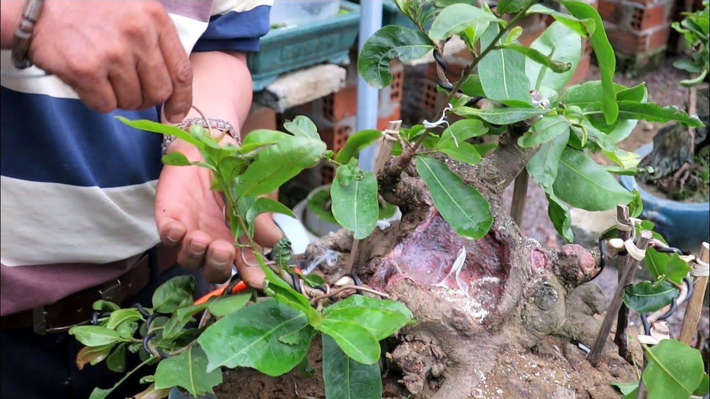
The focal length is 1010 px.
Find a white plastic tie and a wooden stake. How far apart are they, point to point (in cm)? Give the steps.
White plastic tie: at (456, 272), depth ≈ 100.7 cm
Wooden stake: at (623, 310), depth ≈ 106.3 cm
Difference across the image ≈ 18.6 cm
Depth difference = 106.3 - 100.7 = 5.6 cm
Total distance = √(difference across the image² + depth difference²) = √(18.6² + 5.6²) = 19.4 cm
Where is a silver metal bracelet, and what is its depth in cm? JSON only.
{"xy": [205, 125], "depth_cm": 104.1}
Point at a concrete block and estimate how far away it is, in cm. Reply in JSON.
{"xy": [302, 86], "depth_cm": 193.3}
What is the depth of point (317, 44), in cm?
192.1
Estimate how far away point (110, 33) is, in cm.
76.7
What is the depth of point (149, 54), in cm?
80.6
